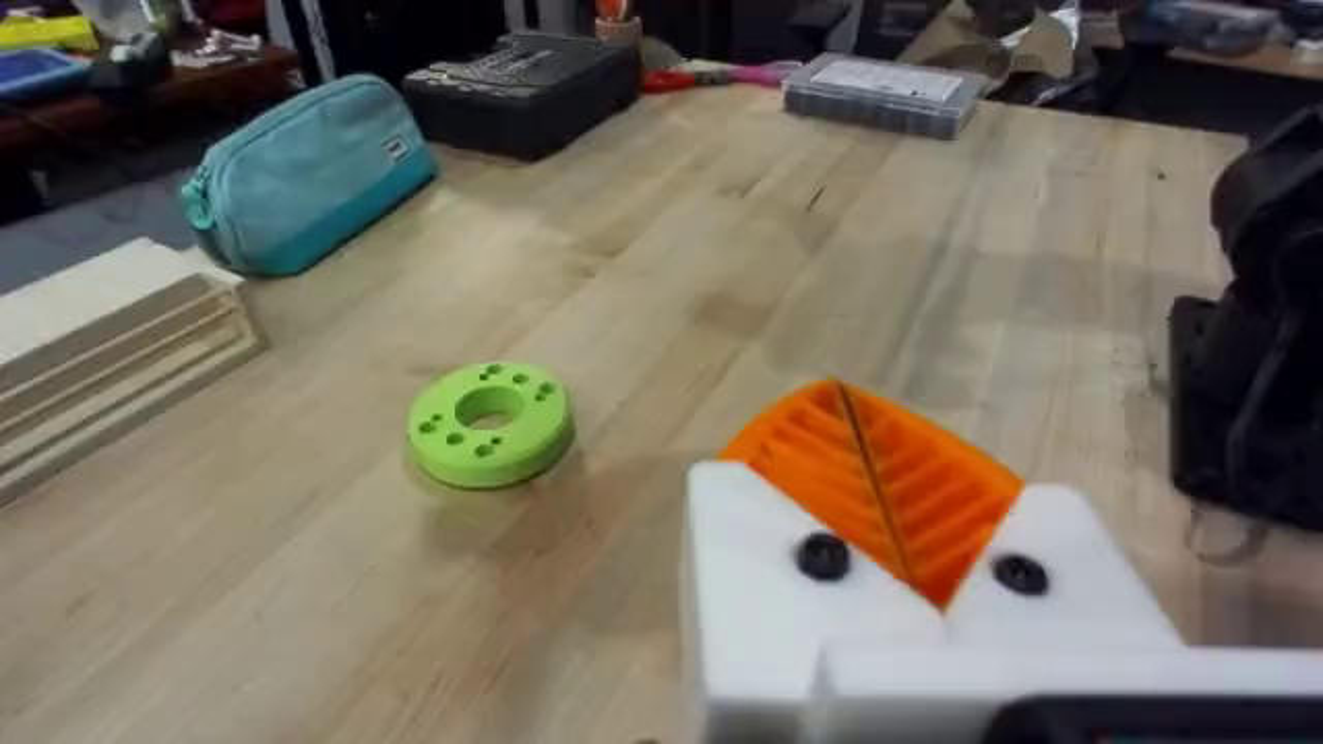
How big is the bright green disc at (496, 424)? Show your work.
Actual size ~ 8.7 cm
Endpoints: (410, 424), (571, 424)
Size in the image = 571 - 410 = 161 px
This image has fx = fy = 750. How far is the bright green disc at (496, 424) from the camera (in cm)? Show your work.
Distance = focal length * actual size / size in the image = 750 * 8.7 / 161 = 40.5 cm
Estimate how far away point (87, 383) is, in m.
0.432
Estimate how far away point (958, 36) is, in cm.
134.6
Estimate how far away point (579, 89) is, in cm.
77.2
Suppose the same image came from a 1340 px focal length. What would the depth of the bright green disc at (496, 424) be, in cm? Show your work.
Distance = focal length * actual size / size in the image = 1340 * 8.7 / 161 = 72.4 cm
